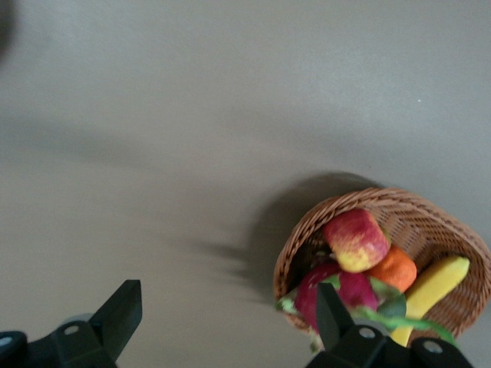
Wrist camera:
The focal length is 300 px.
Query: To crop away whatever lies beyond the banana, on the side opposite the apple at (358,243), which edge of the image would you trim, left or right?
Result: Right
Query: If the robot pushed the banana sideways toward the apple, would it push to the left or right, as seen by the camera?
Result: Left
